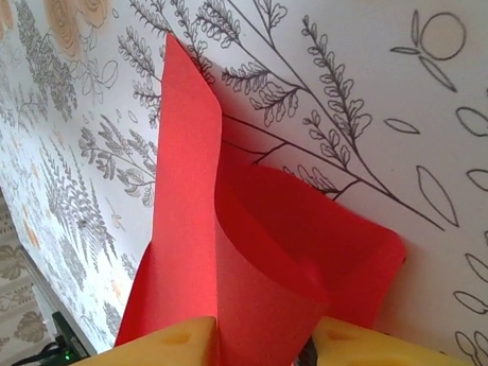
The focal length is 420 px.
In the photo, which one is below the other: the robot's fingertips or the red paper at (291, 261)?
the robot's fingertips
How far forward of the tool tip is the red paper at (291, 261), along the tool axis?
1.0 cm
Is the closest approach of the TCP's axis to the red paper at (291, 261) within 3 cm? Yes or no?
yes
